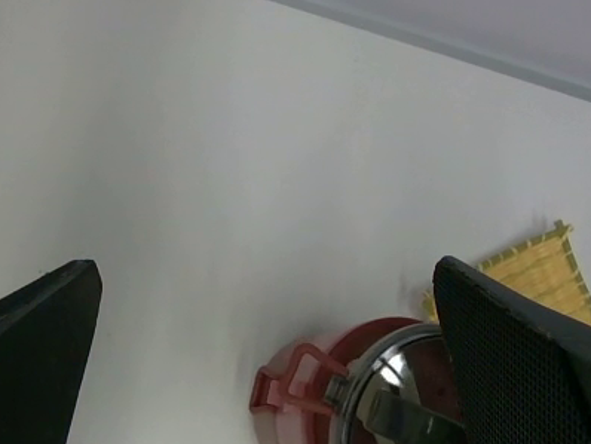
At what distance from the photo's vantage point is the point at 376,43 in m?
0.689

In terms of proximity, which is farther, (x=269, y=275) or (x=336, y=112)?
(x=336, y=112)

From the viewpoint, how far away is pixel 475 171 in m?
0.689

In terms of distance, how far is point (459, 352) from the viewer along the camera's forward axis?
13.5 centimetres

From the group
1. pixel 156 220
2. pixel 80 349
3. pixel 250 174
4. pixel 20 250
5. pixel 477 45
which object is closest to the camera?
pixel 80 349

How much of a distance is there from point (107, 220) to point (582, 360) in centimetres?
50.8

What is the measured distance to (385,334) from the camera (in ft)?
1.316

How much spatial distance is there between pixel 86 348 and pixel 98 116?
0.467 metres

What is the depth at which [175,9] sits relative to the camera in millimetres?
617

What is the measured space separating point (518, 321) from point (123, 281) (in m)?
0.476

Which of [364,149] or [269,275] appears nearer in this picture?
[269,275]

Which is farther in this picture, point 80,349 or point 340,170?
point 340,170

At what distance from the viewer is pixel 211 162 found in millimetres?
589

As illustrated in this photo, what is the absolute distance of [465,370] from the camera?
0.427 feet

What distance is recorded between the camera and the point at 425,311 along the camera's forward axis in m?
0.609

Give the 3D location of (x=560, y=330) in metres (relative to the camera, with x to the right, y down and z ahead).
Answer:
(0.043, 0.018, 0.098)

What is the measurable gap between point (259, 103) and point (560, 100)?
1.323ft

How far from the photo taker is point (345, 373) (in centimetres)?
38.4

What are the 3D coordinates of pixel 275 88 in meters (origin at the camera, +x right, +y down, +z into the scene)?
(-0.023, -0.147, 0.633)

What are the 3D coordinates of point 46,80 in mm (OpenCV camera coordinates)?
(-247, -140, 555)

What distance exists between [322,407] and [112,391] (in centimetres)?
22.6

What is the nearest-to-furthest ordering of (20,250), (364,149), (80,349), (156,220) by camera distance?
(80,349), (20,250), (156,220), (364,149)
